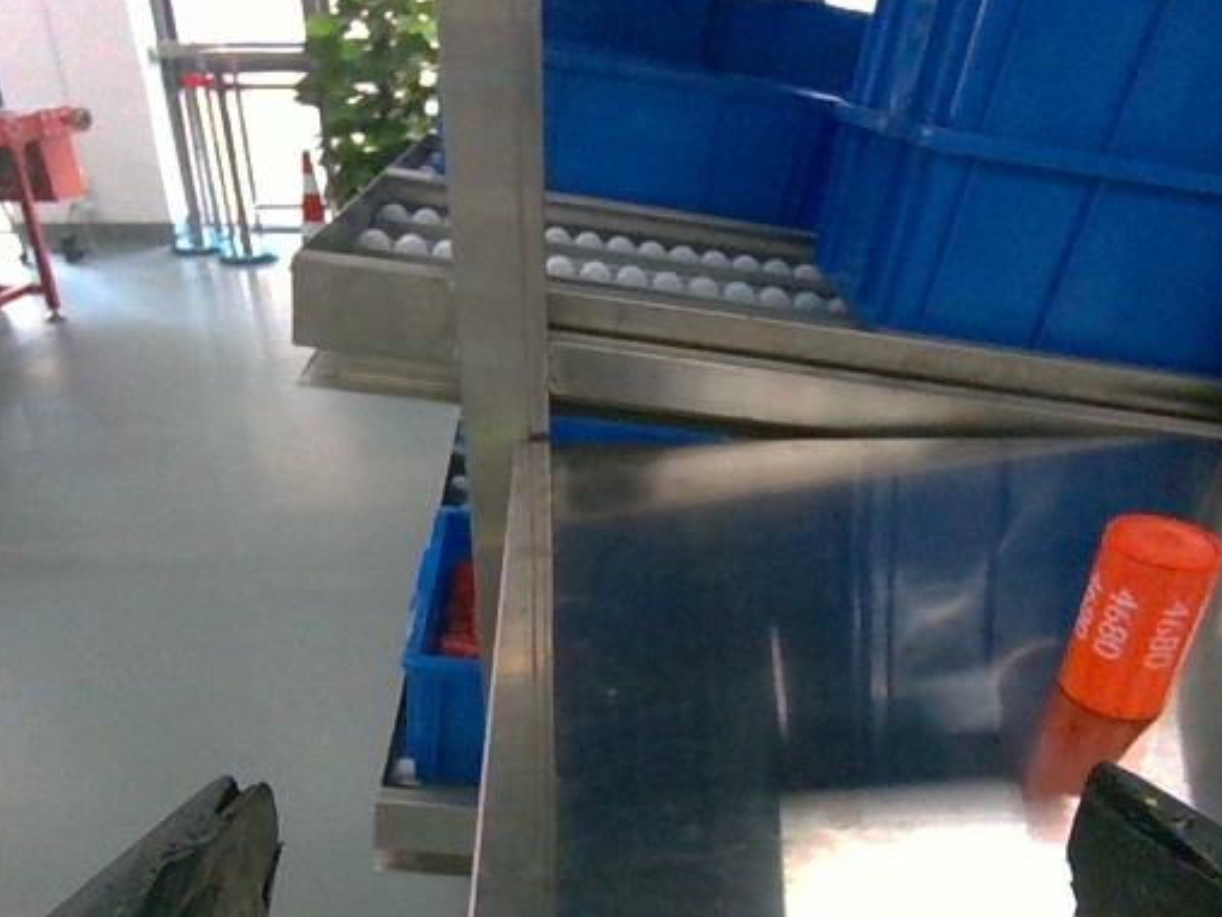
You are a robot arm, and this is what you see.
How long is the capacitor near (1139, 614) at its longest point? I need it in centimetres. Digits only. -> 9.3
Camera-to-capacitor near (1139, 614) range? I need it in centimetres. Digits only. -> 41.4
